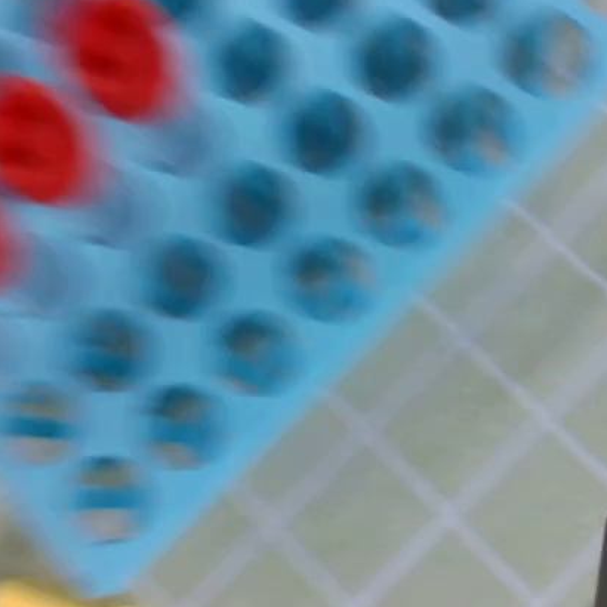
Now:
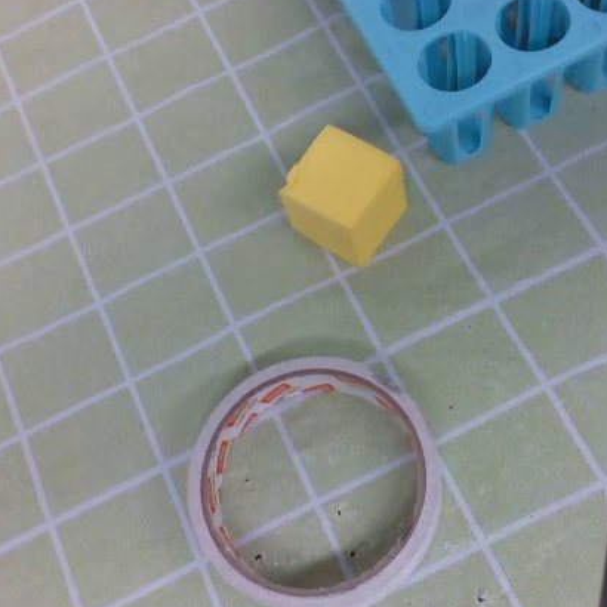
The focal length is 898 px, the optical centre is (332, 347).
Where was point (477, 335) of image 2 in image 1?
out of view
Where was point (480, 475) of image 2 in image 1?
out of view
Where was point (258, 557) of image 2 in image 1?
out of view
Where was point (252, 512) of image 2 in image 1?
out of view
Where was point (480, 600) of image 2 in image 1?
out of view
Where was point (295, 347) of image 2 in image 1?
out of view
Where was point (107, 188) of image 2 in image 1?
out of view
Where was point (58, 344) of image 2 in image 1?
out of view
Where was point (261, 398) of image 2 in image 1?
out of view
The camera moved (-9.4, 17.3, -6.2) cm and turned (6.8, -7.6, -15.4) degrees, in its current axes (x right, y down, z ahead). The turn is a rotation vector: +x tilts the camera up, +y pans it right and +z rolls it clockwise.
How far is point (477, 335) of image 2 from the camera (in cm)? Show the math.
Same point in image 1: out of view, so can't triangulate
Depth ≈ 35.5 cm
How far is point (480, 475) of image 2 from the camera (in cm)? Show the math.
Same point in image 1: out of view, so can't triangulate
Depth ≈ 33.3 cm
